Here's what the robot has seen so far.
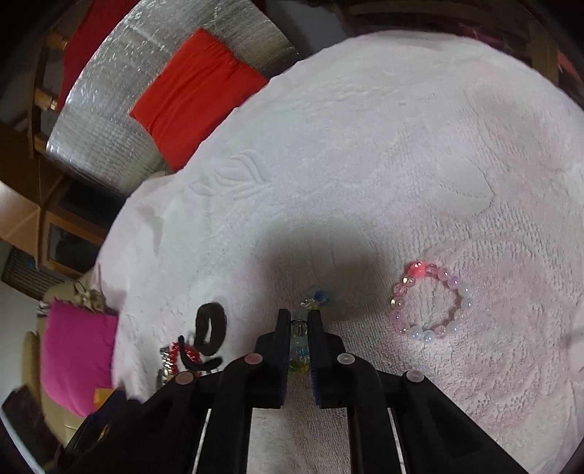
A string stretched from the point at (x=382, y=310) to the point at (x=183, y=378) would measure 107 millimeters.
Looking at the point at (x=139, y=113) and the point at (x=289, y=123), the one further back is the point at (x=139, y=113).
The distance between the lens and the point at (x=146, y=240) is 419 millimeters.
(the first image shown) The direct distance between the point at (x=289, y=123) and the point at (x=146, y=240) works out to 390 millimeters.
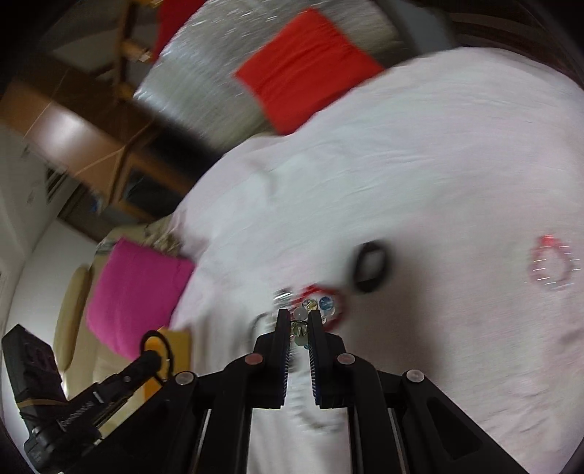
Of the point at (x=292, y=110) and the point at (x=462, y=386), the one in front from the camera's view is the point at (x=462, y=386).
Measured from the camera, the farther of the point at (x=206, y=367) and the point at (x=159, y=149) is the point at (x=159, y=149).
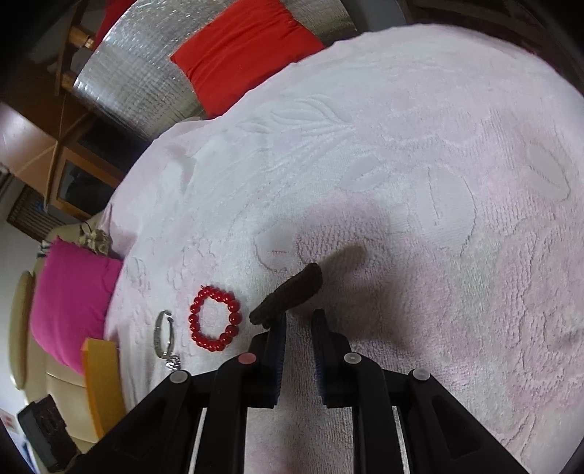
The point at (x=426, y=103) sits 140 millimeters from the camera.
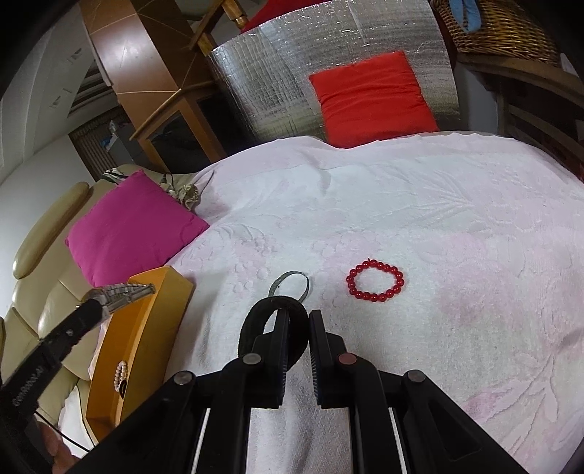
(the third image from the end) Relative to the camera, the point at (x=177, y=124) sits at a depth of 809 millimeters.
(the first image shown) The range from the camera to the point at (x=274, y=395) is 66 millimeters.
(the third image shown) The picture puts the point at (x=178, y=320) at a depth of 213 millimeters.
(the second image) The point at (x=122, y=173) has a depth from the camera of 750 millimeters.
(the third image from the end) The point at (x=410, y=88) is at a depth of 275 millimeters.
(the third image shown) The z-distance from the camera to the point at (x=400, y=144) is 139 millimeters.
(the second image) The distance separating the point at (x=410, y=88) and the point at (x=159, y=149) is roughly 1000 millimeters.
